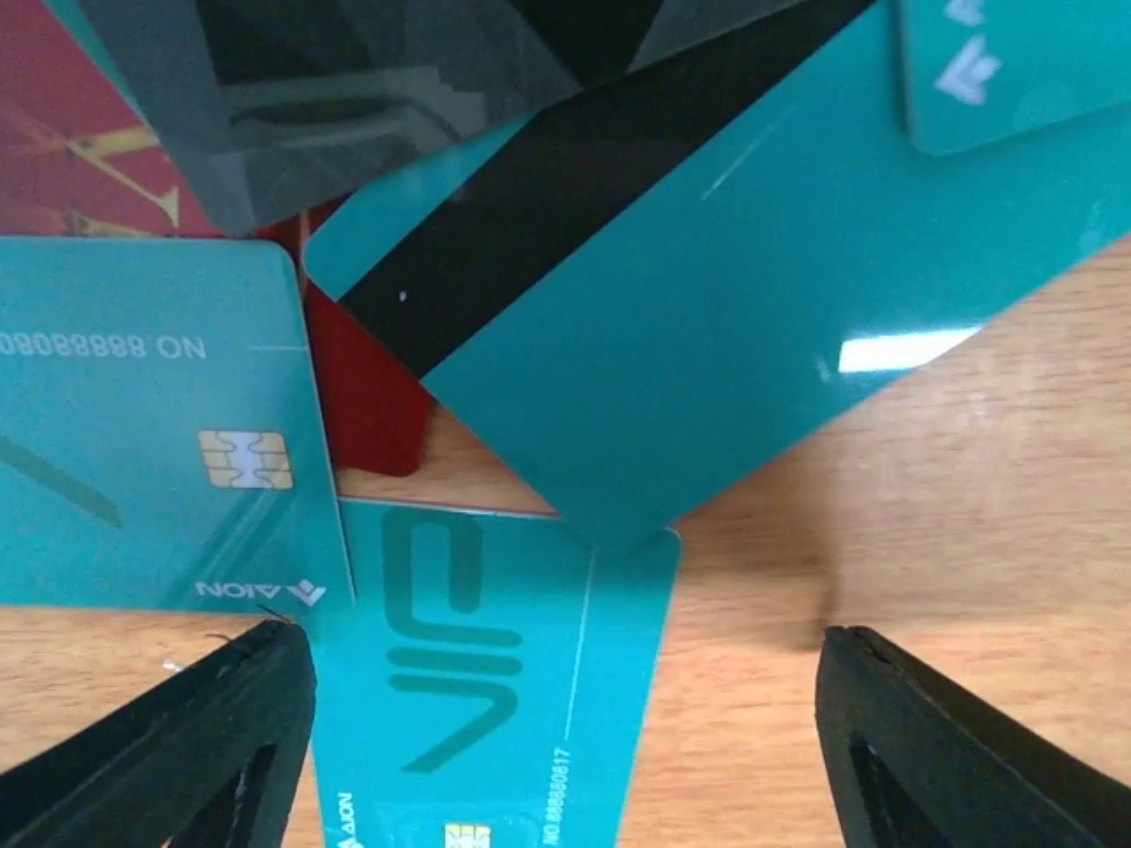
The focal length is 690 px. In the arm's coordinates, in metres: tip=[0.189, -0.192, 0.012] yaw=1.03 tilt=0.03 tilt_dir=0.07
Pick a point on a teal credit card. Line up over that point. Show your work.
Teal credit card: pixel (485, 675)
Going straight down, the gripper lands at: (564, 632)
Error right in the image ≈ -0.012 m
Error up in the image ≈ -0.009 m
Image right, in the arm's axes = (cos(yaw), sin(yaw)) = (cos(1.03), sin(1.03)) = (0.515, 0.857)
Image up, in the arm's axes = (-sin(yaw), cos(yaw)) = (-0.857, 0.515)
Move = error right · image right + error up · image up = -0.012 · (0.515, 0.857) + (-0.009) · (-0.857, 0.515) = (0.002, -0.015) m
New position = tip + move = (0.189, -0.192) + (0.002, -0.015) = (0.191, -0.207) m
Distance to move = √(0.002² + (-0.015)²) = 0.015 m
Lined up to begin with (within 0.02 m)? 0.015 < 0.02, so yes
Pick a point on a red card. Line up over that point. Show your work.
Red card: pixel (83, 168)
Going straight down, the gripper lands at: (564, 632)
Error right in the image ≈ -0.049 m
Error up in the image ≈ 0.065 m
Image right, in the arm's axes = (cos(yaw), sin(yaw)) = (cos(1.03), sin(1.03)) = (0.515, 0.857)
Image up, in the arm's axes = (-sin(yaw), cos(yaw)) = (-0.857, 0.515)
Move = error right · image right + error up · image up = -0.049 · (0.515, 0.857) + 0.065 · (-0.857, 0.515) = (-0.081, -0.009) m
New position = tip + move = (0.189, -0.192) + (-0.081, -0.009) = (0.108, -0.201) m
Distance to move = √((-0.081)² + (-0.009)²) = 0.081 m
Lined up to begin with (within 0.02 m)? 0.081 ≥ 0.02, so no
